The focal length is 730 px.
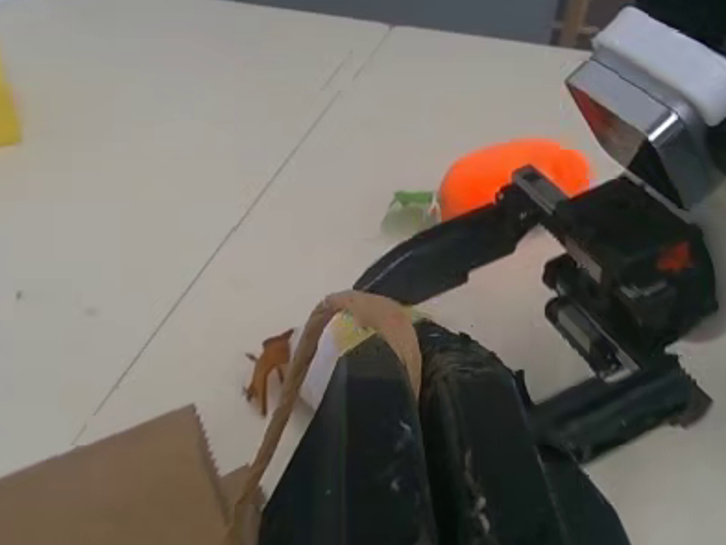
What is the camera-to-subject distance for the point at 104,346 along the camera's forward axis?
1.276 feet

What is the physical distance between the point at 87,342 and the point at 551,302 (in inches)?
9.98

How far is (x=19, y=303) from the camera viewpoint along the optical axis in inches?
16.26

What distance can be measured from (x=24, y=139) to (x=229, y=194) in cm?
17.9

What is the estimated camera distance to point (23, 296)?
16.44 inches

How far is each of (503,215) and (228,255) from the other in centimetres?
23.5

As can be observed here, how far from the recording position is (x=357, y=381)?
0.075m

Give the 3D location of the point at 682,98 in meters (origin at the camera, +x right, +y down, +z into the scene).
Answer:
(0.081, -0.044, 0.186)

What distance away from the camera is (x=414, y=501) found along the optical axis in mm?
61

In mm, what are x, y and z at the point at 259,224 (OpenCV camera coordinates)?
(-68, -32, 477)

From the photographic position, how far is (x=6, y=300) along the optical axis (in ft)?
1.363

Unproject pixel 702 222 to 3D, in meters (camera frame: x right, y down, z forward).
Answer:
(0.102, -0.015, 0.222)

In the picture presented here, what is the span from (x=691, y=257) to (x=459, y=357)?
167 mm

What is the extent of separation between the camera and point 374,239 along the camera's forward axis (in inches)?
18.22

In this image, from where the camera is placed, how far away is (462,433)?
0.224 ft

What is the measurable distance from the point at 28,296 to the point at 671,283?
0.348 metres

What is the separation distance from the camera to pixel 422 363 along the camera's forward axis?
0.083 m

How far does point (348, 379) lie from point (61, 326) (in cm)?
36.6
